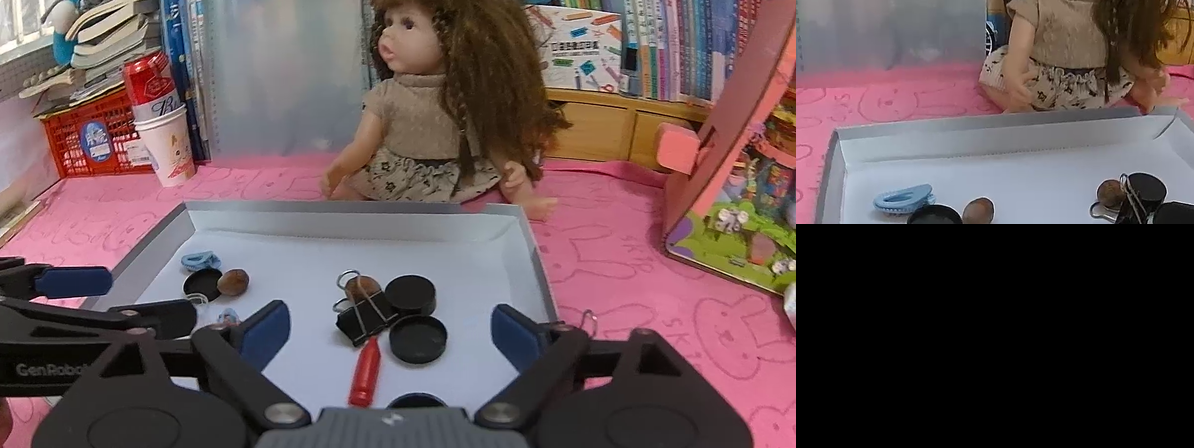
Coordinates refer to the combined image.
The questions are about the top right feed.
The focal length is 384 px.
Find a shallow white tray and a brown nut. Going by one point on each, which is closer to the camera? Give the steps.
Shallow white tray: at (1068, 138), depth ≈ 30.2 cm
Brown nut: at (978, 214), depth ≈ 22.5 cm
Compare the depths: 22.5 < 30.2
Closer to the camera: brown nut
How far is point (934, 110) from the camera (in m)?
0.367
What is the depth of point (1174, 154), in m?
0.302
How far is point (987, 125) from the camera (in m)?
0.287
